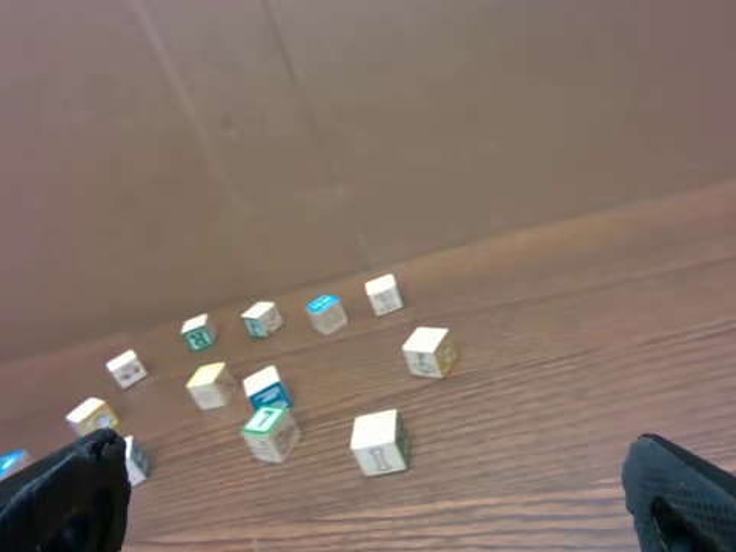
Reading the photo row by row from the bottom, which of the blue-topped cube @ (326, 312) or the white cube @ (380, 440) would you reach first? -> the white cube
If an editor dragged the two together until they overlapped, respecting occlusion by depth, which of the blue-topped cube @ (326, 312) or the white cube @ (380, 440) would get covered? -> the blue-topped cube
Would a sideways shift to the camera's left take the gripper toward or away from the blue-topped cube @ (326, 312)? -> toward
